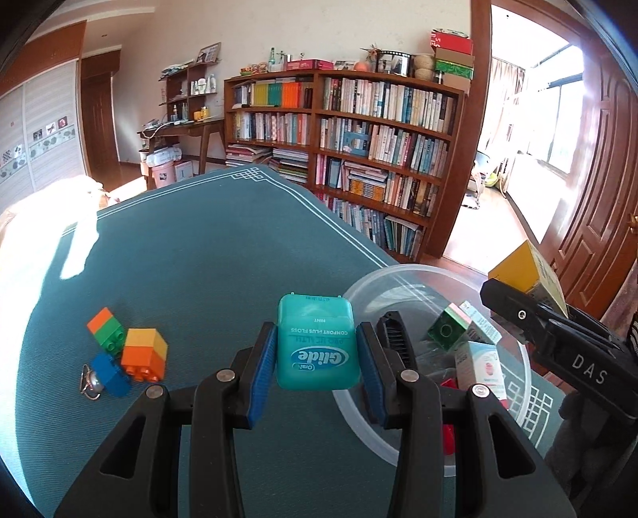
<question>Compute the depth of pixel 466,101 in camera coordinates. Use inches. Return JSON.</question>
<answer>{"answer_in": 34.5}</answer>
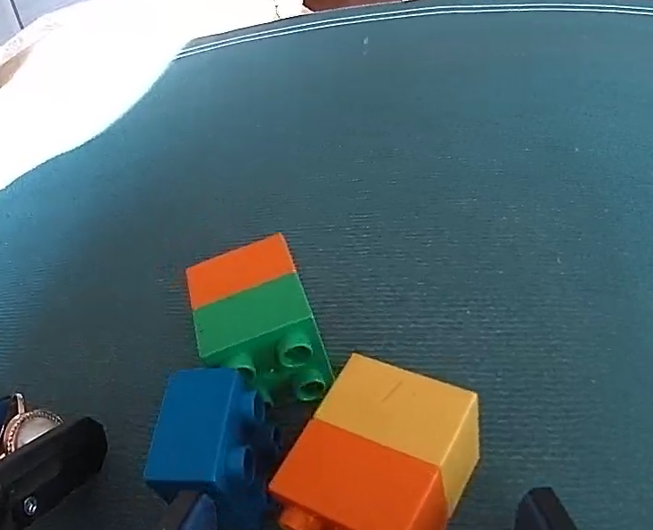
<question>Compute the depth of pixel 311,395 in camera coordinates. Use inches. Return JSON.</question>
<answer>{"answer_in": 5.7}</answer>
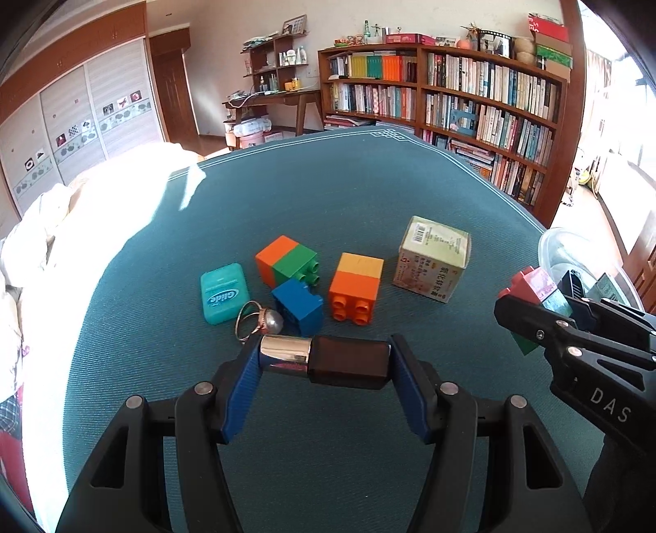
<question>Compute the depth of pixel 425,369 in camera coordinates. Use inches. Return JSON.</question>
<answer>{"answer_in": 3.3}</answer>
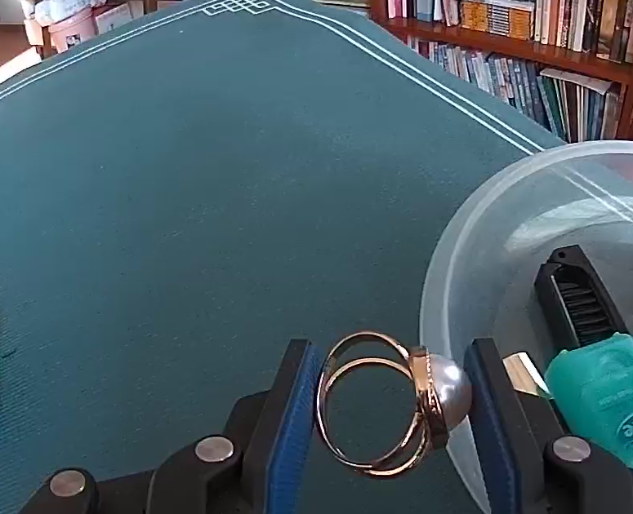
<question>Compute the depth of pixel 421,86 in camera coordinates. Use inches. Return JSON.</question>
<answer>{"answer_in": 13.0}</answer>
